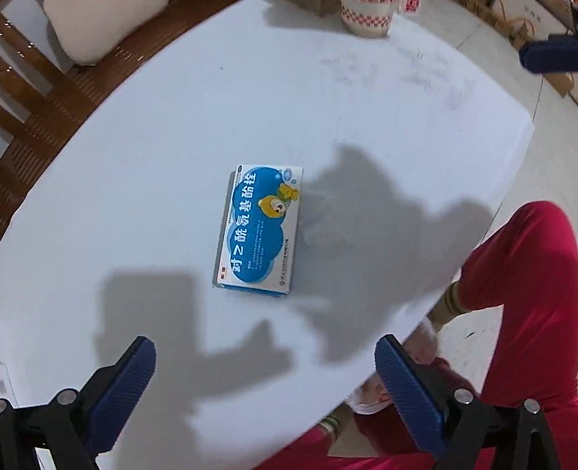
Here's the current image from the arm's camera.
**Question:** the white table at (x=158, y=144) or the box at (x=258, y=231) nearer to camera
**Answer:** The box

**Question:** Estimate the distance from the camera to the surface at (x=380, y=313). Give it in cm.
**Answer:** 22.9 centimetres

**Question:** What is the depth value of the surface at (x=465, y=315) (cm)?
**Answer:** 69.5 centimetres

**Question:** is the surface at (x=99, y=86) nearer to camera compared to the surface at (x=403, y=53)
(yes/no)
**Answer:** No

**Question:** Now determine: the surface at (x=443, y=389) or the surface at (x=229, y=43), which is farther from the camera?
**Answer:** The surface at (x=229, y=43)

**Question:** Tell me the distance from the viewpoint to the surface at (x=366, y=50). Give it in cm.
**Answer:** 30.3 centimetres

